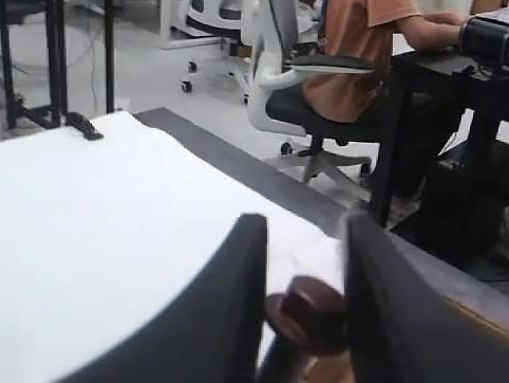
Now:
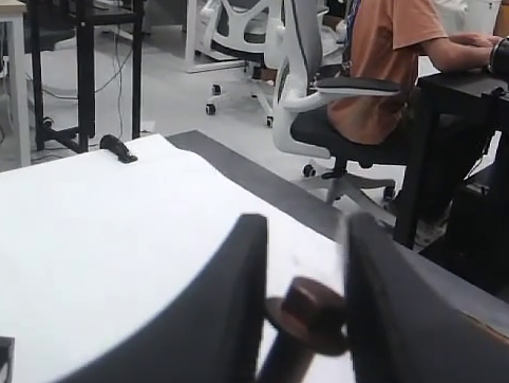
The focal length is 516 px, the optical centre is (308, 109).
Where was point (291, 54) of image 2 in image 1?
[266, 31]
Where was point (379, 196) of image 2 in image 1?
[356, 173]
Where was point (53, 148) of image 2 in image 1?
[26, 127]
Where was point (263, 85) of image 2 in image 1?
[240, 62]
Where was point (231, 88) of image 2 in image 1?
[208, 65]
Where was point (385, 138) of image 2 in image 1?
[360, 115]
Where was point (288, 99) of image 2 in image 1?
[263, 77]
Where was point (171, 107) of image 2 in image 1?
[146, 84]
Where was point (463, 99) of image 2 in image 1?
[434, 78]
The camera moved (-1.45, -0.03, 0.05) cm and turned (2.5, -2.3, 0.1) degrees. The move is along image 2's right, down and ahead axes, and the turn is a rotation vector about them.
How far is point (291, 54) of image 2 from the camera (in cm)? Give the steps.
Same point in image 1: (266, 31)
Lens distortion: small
Without the rotation = (266, 31) rotated by (-2.5, 2.3, -0.1) degrees = (287, 54)
Disparity in x = 287 - 291 = -4 px, too small to triangulate
Depth by eye ≈ 172.0 cm
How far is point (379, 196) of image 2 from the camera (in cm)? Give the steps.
Same point in image 1: (356, 173)
Lens distortion: small
Without the rotation = (356, 173) rotated by (-2.5, 2.3, -0.1) degrees = (377, 196)
Disparity in x = 377 - 379 = -2 px, too small to triangulate
Depth by eye ≈ 209.3 cm
